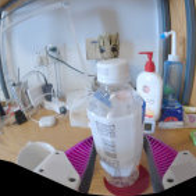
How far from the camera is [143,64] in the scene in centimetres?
40.9

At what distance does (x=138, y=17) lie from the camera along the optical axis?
0.34m

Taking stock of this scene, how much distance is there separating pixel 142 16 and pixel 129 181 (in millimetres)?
467

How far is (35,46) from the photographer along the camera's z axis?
0.40 metres

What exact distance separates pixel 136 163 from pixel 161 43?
0.39 m

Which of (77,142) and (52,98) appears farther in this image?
(52,98)

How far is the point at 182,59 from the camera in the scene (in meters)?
0.28

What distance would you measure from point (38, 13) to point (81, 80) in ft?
0.96

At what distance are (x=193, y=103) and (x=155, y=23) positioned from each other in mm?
312

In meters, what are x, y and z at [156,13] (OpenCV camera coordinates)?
(0.201, -0.310, 0.324)

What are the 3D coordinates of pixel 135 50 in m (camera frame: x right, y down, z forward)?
(0.129, -0.167, 0.391)

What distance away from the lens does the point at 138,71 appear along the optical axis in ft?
1.38

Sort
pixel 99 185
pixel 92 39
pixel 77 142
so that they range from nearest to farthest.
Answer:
pixel 99 185
pixel 77 142
pixel 92 39

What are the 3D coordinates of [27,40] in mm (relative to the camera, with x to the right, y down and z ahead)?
(-303, -216, 389)

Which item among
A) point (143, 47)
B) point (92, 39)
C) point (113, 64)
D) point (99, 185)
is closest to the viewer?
point (113, 64)

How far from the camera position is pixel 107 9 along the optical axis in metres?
0.34

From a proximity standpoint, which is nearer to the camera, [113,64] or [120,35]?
[113,64]

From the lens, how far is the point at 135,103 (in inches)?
3.49

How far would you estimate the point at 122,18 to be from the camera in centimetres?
34.7

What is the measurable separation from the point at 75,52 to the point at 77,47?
1.6 centimetres

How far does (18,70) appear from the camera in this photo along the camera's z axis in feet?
1.45

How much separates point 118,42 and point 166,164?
0.913 ft

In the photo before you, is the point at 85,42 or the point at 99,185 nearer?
the point at 99,185
